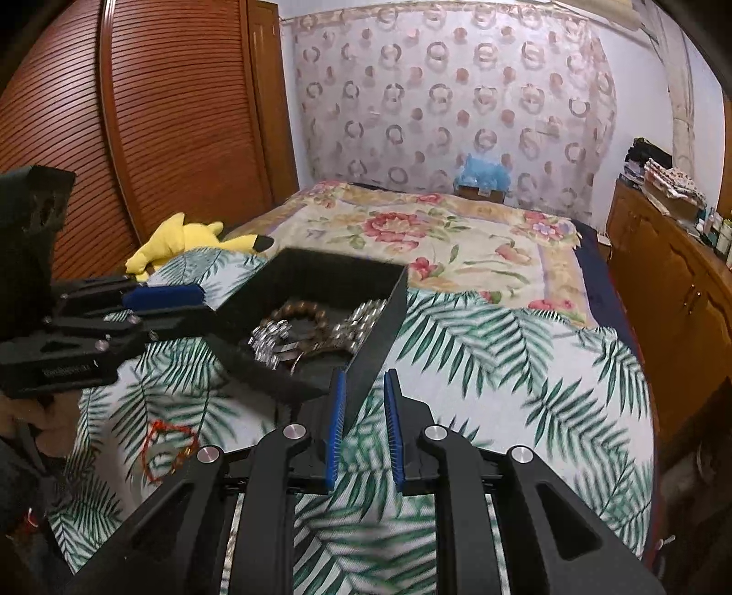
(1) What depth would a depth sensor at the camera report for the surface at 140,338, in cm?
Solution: ~10.8 centimetres
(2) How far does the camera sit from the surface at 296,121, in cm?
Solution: ~191.2 centimetres
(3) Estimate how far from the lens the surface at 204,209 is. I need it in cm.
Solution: ~97.4 centimetres
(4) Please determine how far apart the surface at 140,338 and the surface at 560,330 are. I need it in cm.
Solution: ~32.7 centimetres
